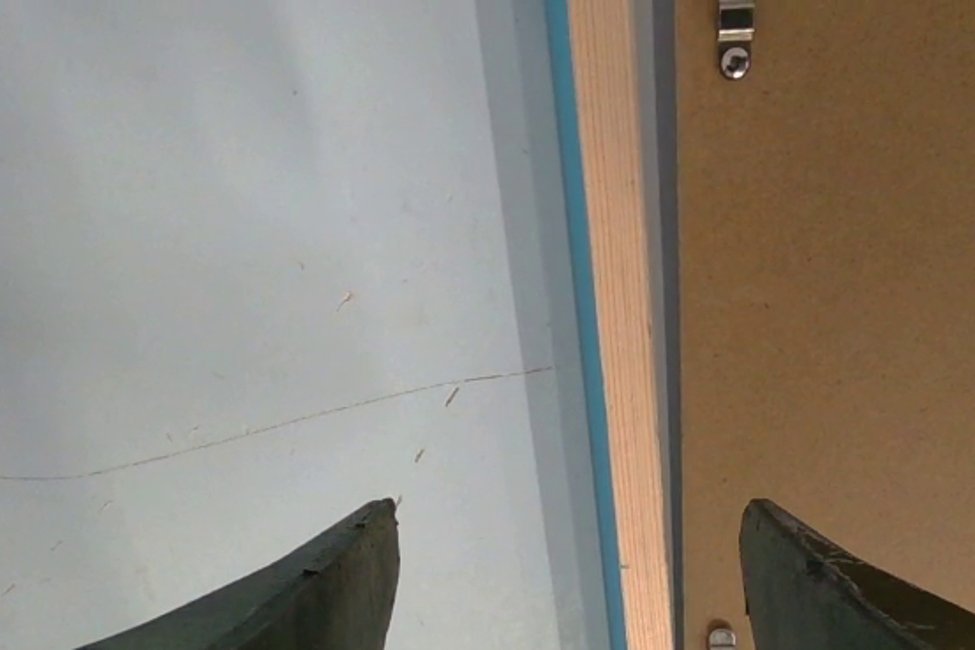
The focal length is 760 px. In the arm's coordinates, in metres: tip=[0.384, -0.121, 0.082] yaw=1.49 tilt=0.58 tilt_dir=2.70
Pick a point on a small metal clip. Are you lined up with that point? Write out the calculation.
Small metal clip: pixel (721, 638)
Spot straight below the gripper: (512, 412)
Error right in the picture ≈ 0.069 m
Error up in the picture ≈ -0.085 m
Picture right, in the arm's axes = (cos(yaw), sin(yaw)) = (cos(1.49), sin(1.49)) = (0.081, 0.997)
Picture up, in the arm's axes = (-sin(yaw), cos(yaw)) = (-0.997, 0.081)
Move = error right × picture right + error up × picture up = 0.069 × (0.081, 0.997) + (-0.085) × (-0.997, 0.081) = (0.090, 0.062) m
New position = tip + move = (0.384, -0.121) + (0.090, 0.062) = (0.474, -0.059) m
Distance to move = √(0.090² + 0.062²) = 0.109 m
Lined up (within 0.02 m)? 0.109 ≥ 0.02, so no
